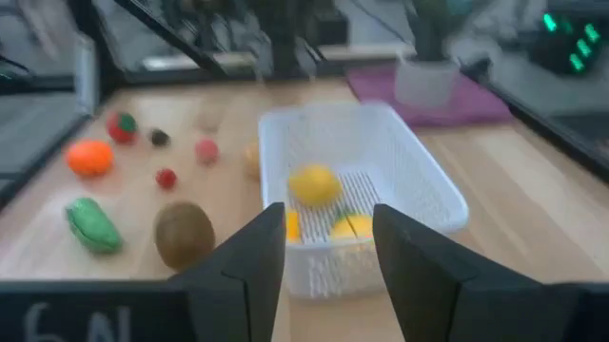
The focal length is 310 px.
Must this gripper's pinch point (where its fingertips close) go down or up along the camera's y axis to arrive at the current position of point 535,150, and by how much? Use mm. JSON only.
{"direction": "up", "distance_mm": 45}

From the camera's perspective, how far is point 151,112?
1.844ft

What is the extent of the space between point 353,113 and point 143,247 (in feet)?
0.899

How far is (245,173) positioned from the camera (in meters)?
0.413

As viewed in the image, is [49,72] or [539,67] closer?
[49,72]

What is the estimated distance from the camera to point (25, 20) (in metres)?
3.199

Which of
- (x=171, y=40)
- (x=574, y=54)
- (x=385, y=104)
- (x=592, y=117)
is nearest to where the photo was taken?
(x=385, y=104)

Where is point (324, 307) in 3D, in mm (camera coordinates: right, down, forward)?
(18, 117, 261)

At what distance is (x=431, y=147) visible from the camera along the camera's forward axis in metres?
0.448

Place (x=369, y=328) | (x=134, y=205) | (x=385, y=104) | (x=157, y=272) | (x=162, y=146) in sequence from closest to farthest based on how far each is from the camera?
(x=369, y=328), (x=157, y=272), (x=134, y=205), (x=162, y=146), (x=385, y=104)

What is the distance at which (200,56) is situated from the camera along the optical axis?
2.071 ft

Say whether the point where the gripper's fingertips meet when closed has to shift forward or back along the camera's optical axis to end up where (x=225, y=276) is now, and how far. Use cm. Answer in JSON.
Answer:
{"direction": "back", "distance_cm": 5.0}

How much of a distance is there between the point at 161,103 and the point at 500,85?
2.084 ft

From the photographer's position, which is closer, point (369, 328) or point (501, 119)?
point (369, 328)

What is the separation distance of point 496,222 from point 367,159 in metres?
0.159

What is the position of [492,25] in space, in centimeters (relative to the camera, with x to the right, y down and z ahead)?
(219.0, -167.5, 355.4)

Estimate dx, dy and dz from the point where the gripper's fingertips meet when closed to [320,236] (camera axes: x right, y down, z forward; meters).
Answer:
(0.006, 0.050, 0.210)

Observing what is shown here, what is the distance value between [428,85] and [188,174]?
400 mm

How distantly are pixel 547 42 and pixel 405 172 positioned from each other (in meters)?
3.581

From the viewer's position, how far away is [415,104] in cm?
53.3

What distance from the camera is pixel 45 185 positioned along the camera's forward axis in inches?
15.86

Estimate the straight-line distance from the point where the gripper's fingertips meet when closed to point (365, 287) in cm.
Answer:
17.6

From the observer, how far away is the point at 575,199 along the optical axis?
1.165 feet

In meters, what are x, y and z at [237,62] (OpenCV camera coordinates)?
(-0.146, -0.236, 0.681)

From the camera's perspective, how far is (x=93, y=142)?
1.361 feet

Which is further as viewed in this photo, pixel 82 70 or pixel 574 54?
pixel 574 54

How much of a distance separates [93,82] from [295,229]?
1.723ft
